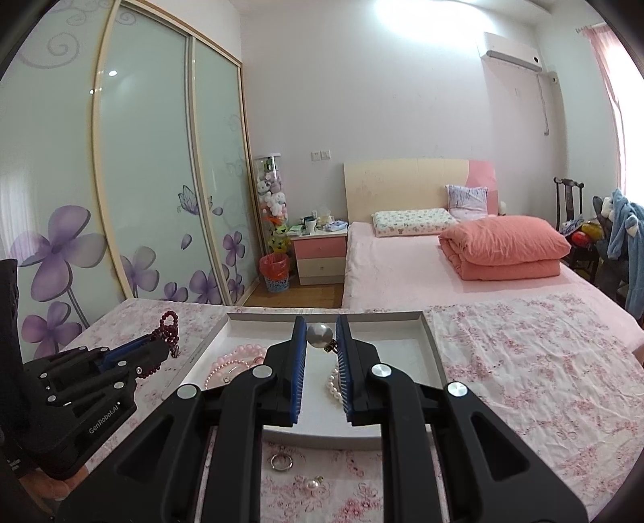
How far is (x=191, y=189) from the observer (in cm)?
141.7

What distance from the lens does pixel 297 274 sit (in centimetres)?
232.7

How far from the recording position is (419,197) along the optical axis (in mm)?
2064

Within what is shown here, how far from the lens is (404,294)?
1.051m

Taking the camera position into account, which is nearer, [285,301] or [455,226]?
[455,226]

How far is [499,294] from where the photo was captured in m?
0.915

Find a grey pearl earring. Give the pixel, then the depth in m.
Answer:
(319, 335), 0.120 m

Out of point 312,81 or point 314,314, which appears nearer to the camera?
point 314,314

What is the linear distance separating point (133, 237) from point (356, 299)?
110.7 centimetres

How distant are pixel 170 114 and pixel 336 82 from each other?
150.6 cm

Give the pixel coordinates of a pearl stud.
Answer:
[313,484]

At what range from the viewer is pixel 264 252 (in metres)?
2.501

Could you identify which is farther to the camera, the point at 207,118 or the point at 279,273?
the point at 279,273

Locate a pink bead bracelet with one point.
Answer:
(232, 362)

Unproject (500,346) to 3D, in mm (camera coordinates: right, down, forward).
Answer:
(267, 127, 284)

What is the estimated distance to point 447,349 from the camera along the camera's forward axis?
1.015 ft

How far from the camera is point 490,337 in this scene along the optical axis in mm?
307

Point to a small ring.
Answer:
[281, 462]

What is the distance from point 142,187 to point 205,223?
59.2cm

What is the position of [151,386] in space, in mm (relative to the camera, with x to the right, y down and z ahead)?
(-257, 190, 275)

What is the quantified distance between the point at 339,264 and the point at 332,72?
5.918 feet
